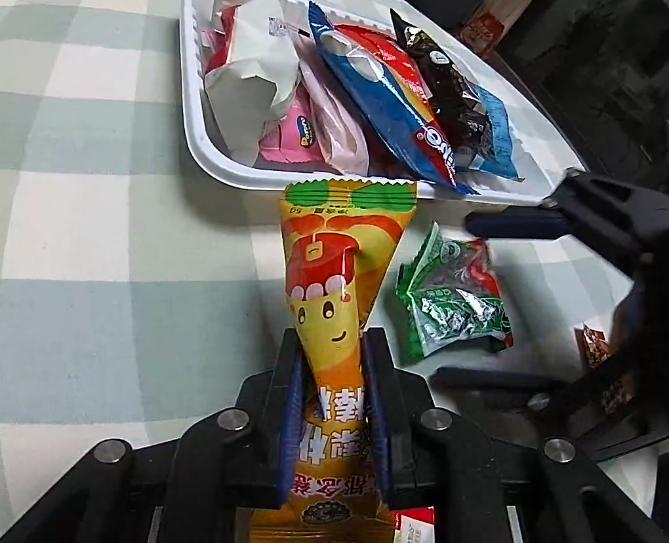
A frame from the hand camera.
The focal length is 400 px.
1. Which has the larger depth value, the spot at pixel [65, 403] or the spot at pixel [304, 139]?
The spot at pixel [304, 139].
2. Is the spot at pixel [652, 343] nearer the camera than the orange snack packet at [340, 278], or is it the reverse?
The orange snack packet at [340, 278].
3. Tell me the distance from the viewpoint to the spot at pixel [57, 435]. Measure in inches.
4 inches.
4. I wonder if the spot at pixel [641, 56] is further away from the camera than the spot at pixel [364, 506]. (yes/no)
Yes.
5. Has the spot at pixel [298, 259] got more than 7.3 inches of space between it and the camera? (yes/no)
No.
